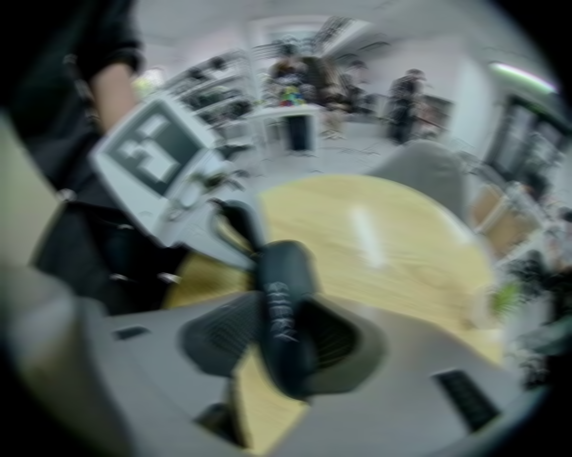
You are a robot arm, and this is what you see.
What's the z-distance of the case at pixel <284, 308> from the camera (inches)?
Depth: 4.1 inches.
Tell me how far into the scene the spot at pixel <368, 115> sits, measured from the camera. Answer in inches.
I'd say 116.1 inches.
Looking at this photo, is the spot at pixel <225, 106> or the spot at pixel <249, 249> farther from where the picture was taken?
I think the spot at pixel <225, 106>.
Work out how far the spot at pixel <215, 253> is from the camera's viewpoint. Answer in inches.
5.0 inches from the camera.
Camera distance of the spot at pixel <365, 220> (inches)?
Depth: 8.2 inches.
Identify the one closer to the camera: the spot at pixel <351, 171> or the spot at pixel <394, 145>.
It looks like the spot at pixel <351, 171> is nearer.
